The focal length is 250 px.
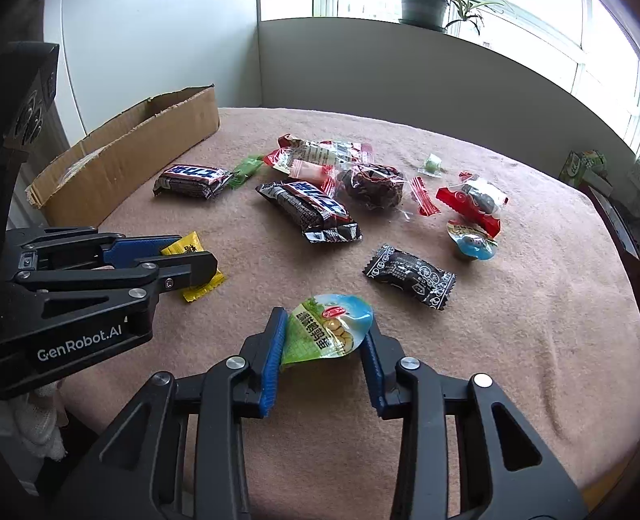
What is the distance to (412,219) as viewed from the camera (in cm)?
18.1

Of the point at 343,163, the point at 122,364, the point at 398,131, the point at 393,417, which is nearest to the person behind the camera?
the point at 393,417

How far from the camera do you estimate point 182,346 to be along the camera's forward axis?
0.114m

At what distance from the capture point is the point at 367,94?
0.638 m

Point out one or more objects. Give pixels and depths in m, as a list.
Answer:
- green-and-blue sealed cup snack (329,330): 0.100 m
- small blue-lidded cup (472,241): 0.143 m
- pink fleecy cloth (521,341): 0.113 m

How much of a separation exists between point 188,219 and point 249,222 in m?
0.053

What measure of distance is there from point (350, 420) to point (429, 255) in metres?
0.113

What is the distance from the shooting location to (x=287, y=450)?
0.086m

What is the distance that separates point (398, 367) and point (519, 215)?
224 millimetres

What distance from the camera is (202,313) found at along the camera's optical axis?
12.7cm

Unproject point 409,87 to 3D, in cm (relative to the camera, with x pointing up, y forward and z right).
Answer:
(50.7, 57.9, 26.5)

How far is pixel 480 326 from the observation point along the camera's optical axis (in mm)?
123

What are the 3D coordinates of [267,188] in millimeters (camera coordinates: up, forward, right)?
(54, 182, -40)

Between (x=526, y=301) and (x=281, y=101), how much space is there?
87.1 centimetres

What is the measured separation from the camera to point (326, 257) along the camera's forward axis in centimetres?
15.4

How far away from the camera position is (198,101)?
0.228 metres

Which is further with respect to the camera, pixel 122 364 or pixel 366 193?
pixel 366 193

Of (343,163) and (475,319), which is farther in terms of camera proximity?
(343,163)
